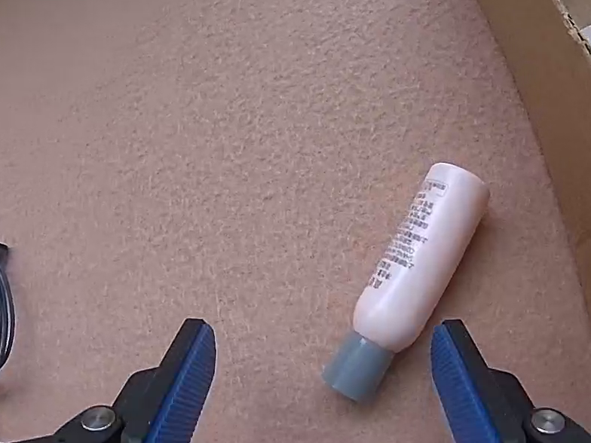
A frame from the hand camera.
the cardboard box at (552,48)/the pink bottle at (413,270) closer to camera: cardboard box
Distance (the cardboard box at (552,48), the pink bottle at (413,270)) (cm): 6.9
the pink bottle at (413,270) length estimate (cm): 7.2
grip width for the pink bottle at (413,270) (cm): 2.0
